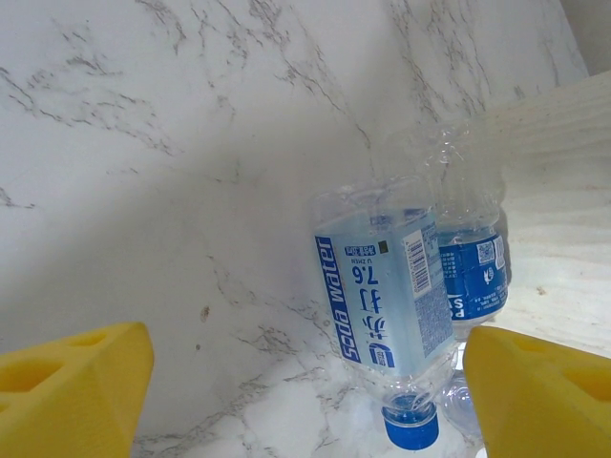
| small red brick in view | No. |
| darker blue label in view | Yes. |
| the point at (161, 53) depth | 16.8 centimeters. |
